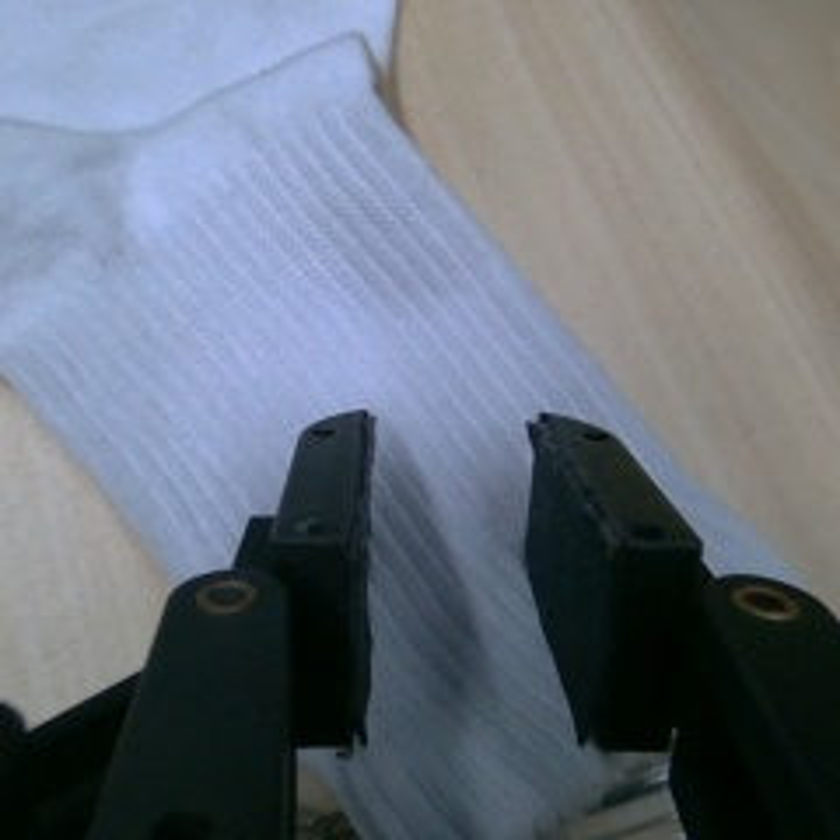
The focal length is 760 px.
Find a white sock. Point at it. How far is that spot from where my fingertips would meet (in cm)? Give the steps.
Where the fingertips would meet: pixel (437, 464), depth: about 11.2 cm
White sock: pixel (222, 274), depth: about 12.7 cm
Forward = object depth - fingertip depth = 12.7 - 11.2 = 1.5 cm
Right of the fingertips: about -3.5 cm
Down from the fingertips: about -3.1 cm
Total distance = sqrt(forward^2 + right^2 + down^2) = sqrt(1.5^2 + (-3.5)^2 + (-3.1)^2) = 4.9 cm
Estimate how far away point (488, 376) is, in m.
0.121
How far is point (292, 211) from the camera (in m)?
0.130
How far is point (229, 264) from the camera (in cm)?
12.7
